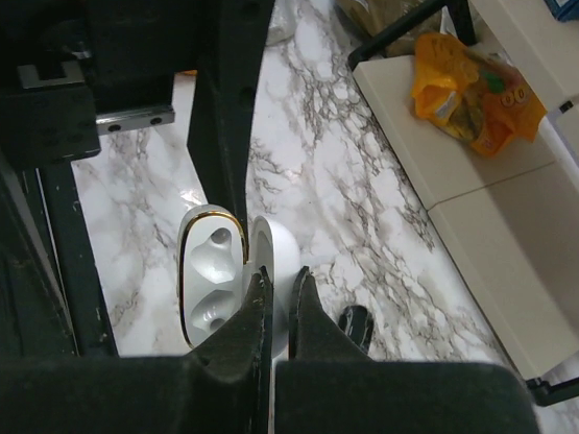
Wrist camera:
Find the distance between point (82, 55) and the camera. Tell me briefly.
Roughly 163 millimetres from the viewpoint.
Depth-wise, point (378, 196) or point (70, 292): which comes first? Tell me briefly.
Going with point (70, 292).
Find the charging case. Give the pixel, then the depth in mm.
(211, 278), 148 millimetres
